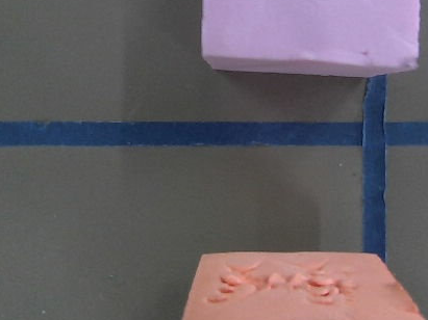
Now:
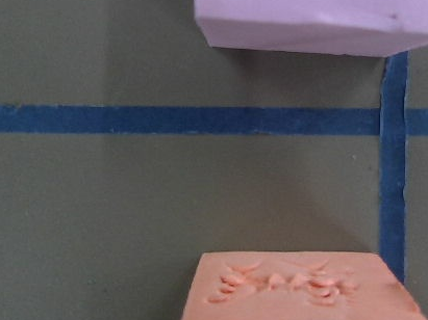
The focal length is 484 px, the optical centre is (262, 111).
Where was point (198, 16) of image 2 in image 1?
[204, 54]
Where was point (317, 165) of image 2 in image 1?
[307, 172]
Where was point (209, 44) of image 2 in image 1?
[213, 68]
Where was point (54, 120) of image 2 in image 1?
[78, 134]
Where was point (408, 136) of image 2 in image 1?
[387, 146]
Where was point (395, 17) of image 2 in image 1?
[366, 53]
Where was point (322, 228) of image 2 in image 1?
[312, 227]
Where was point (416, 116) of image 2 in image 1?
[394, 129]
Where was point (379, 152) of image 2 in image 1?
[362, 160]
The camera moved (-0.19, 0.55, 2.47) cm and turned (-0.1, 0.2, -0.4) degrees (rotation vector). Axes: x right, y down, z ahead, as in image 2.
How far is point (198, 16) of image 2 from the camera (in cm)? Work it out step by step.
Same point in image 1: (204, 54)
Lens distortion: small
With the camera's turn undone = (204, 54) rotated by (0.1, -0.2, 0.4) degrees = (203, 53)
Disparity in y = 53 - 16 = 37 px
Pixels from centre = 53 - 111 = -58 px
Depth = (focal length · move down - pixels from centre · move ahead) / disparity = (484 · 0.55 - (-58) · 2.47) / 37 = (266.2 - (-143.26)) / 37 = 409.46 / 37 = 11.1 cm
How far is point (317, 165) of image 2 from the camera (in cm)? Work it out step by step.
Same point in image 1: (307, 172)
Lens distortion: small
With the camera's turn undone = (307, 172) rotated by (0.1, -0.2, 0.4) degrees = (305, 171)
Disparity in x = 305 - 317 = -12 px
Pixels from centre = 305 - 262 = 43 px
Depth = (focal length · move right - pixels from centre · move ahead) / disparity = (484 · (-0.19) - 43 · 2.47) / (-12) = (-91.96 - 106.21) / (-12) = -198.17 / (-12) = 16.5 cm
